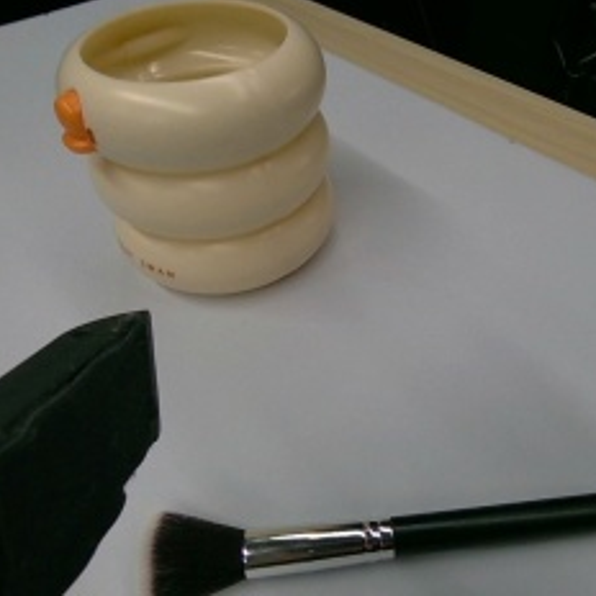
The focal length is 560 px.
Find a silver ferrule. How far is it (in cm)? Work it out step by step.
Pixel: (299, 551)
Edges: (245, 554), (391, 543)
Span in the image = sqrt((391 - 245)^2 + (554 - 543)^2) = 146 px
Physical span: about 4.5 cm
Distance = focal length * physical span / span in the image = 560 * 4.5 / 146 = 17.3 cm
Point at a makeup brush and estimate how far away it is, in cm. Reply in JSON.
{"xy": [211, 553], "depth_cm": 16.6}
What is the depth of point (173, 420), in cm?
21.1
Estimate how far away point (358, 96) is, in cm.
37.8
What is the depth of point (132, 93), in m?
0.18
